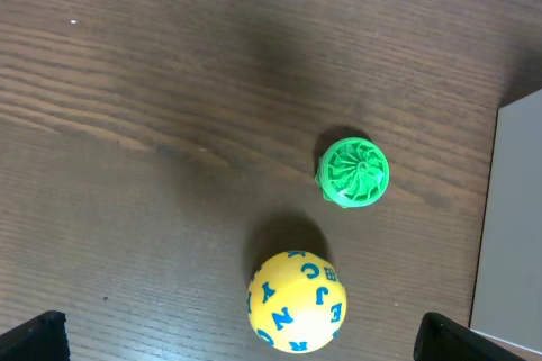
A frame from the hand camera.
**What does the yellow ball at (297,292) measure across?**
2.4 inches

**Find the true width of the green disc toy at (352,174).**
2.0 inches

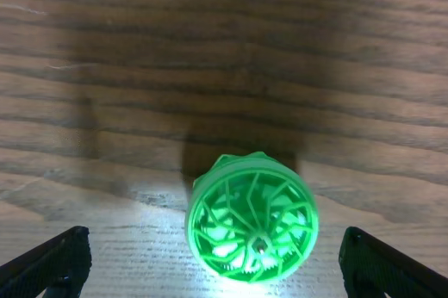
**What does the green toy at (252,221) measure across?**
1.9 inches

